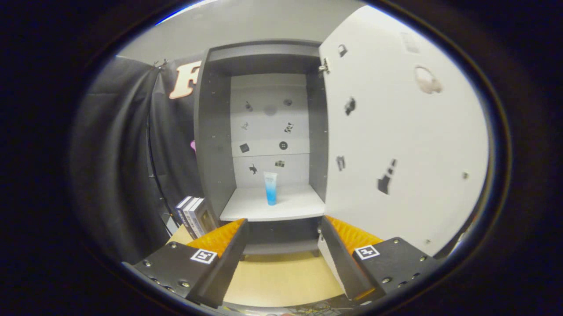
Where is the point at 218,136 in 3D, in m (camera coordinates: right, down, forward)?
(-0.224, -0.104, 0.442)

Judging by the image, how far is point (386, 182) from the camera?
17.6cm

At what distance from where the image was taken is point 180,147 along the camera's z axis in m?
0.70

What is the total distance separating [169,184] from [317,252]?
0.98 meters

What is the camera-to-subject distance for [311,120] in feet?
1.82

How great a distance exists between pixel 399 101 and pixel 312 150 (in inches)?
17.78

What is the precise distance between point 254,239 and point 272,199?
0.24 meters

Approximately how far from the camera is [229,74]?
47.4 centimetres

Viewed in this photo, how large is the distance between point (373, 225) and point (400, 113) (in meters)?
0.21

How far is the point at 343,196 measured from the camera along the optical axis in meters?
0.31

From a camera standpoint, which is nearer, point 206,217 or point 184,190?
point 206,217

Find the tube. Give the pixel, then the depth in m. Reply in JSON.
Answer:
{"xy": [270, 188], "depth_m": 0.457}

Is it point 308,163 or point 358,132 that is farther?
point 308,163

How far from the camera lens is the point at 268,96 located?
22.39 inches

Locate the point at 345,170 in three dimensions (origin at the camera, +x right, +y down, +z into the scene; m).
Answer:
(0.134, 0.016, 0.302)

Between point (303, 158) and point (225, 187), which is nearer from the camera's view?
point (225, 187)

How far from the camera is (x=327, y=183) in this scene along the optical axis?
1.363ft

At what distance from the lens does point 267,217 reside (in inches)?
15.47
